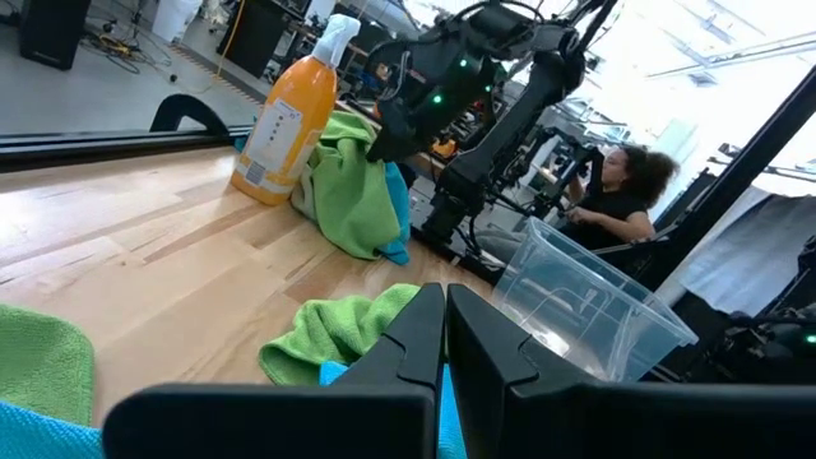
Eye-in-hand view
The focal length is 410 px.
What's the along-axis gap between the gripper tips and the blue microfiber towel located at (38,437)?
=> Roughly 3 centimeters ahead of the tips.
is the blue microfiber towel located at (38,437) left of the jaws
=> Yep.
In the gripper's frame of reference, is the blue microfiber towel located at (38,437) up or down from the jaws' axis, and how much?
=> Go 8 centimeters down.
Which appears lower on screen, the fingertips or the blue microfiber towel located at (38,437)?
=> The blue microfiber towel located at (38,437) is lower in the picture.
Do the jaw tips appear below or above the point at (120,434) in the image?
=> In the image, the jaw tips are above the point at (120,434).
